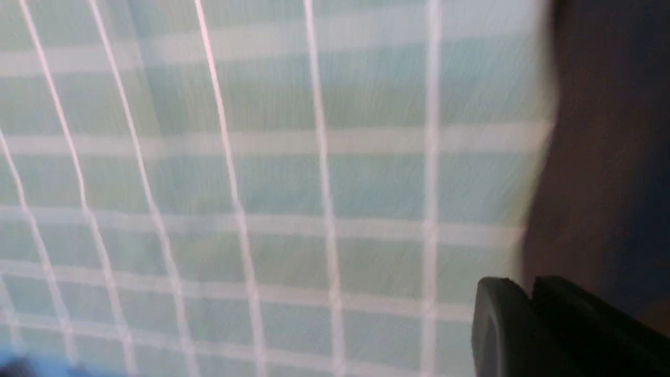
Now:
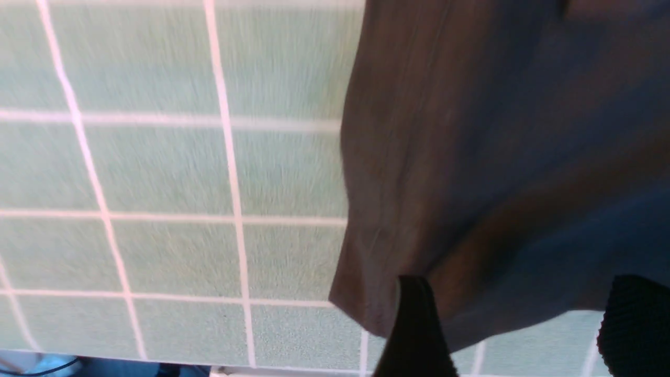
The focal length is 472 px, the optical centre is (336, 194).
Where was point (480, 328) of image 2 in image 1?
out of view
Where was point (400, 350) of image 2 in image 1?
on the gripper
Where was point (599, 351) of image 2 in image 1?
on the gripper
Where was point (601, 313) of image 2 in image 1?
on the gripper
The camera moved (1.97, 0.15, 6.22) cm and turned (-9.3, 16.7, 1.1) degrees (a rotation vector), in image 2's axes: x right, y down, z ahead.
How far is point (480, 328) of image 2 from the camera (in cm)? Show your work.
In image 1: out of view, so can't triangulate
Estimated depth ≈ 18.5 cm
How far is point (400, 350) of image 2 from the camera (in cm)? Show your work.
In image 1: it moves with the camera, so can't triangulate
Estimated depth ≈ 8.8 cm
